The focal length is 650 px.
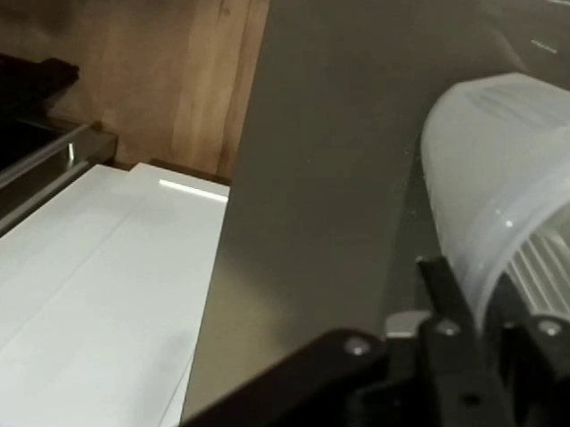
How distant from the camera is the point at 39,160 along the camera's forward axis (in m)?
1.057

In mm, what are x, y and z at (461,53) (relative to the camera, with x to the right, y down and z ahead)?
(86, -78, 315)

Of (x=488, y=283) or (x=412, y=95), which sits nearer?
(x=488, y=283)

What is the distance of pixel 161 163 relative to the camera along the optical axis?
1383 mm

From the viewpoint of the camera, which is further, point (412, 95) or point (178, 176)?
point (178, 176)

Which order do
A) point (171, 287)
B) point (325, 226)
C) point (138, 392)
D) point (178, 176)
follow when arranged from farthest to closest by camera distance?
point (178, 176) → point (171, 287) → point (138, 392) → point (325, 226)

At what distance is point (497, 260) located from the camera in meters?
0.149

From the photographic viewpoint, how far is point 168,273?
2.987 ft

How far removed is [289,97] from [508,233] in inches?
8.00

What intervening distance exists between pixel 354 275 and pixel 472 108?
0.435 ft

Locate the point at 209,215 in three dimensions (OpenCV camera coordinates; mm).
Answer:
(-125, 4, 1113)

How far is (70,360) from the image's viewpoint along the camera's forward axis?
2.278ft

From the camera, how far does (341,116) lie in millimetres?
333

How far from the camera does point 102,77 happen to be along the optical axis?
4.363 ft

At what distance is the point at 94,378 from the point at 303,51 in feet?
1.550

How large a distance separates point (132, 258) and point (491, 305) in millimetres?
822

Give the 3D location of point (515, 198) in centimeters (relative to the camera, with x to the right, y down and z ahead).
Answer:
(5.3, -0.4, 14.7)

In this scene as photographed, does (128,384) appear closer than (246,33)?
Yes

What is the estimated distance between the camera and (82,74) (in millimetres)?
1333

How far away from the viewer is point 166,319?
0.802 meters

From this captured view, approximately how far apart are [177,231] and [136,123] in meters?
0.401

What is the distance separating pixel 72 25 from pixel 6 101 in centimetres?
22.6

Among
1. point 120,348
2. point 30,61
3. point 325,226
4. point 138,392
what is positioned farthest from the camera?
point 30,61
